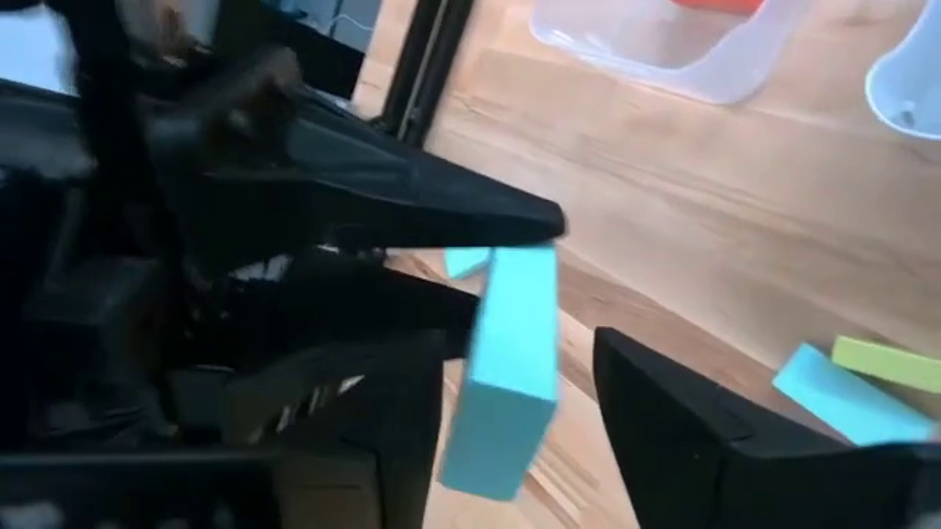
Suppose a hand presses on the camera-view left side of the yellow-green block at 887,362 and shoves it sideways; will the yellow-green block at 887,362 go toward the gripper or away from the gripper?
Away from the gripper
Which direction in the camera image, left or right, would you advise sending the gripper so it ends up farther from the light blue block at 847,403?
Left
